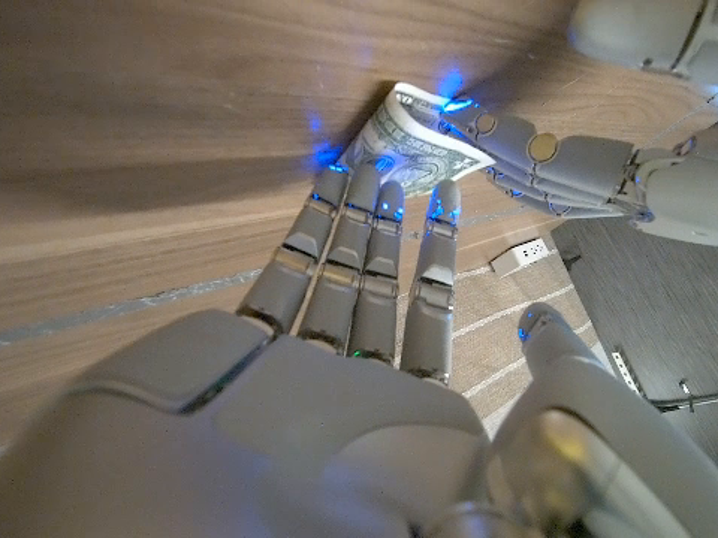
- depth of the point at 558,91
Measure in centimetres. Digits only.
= 21
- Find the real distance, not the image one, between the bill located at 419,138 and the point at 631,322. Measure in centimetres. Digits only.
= 201
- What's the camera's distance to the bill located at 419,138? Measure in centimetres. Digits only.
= 14
